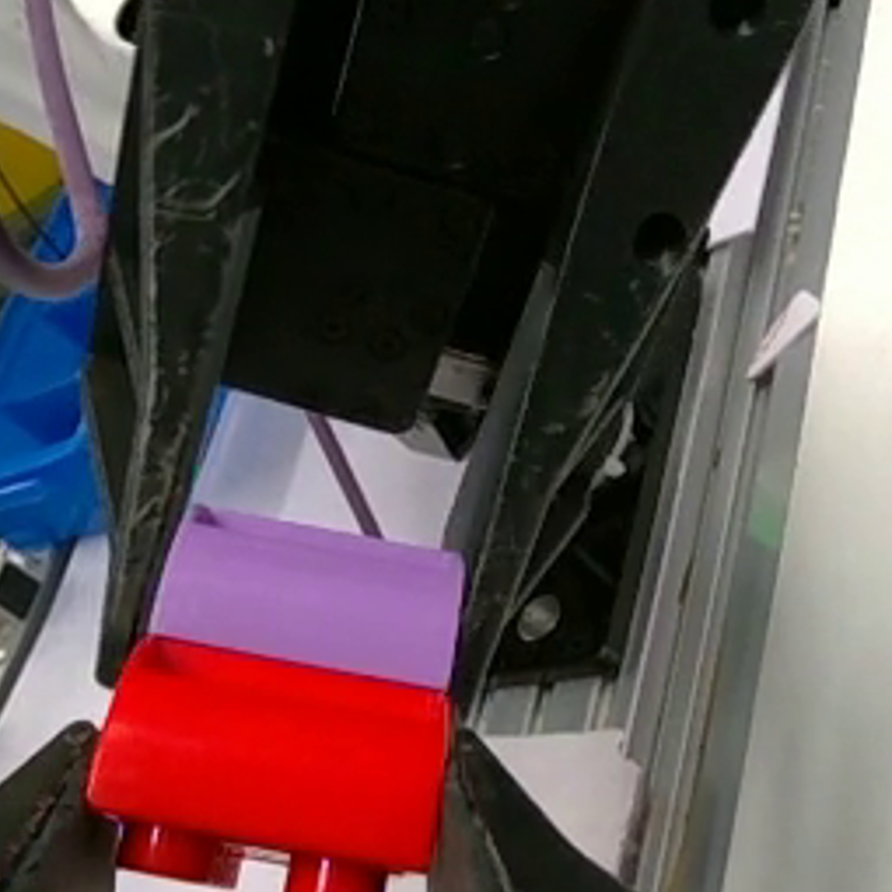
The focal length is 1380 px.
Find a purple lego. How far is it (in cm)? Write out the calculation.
Location: (351, 603)
Edge pixels: (165, 569), (457, 623)
Apparent span = √((457 − 165)² + (623 − 569)²) = 297 px
Physical span ≈ 3.1 cm
Distance = focal length × physical span / apparent span = 1380 × 3.1 / 297 = 14.4 cm
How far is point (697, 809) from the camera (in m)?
0.46
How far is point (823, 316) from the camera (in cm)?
53.5
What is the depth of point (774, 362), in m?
0.55
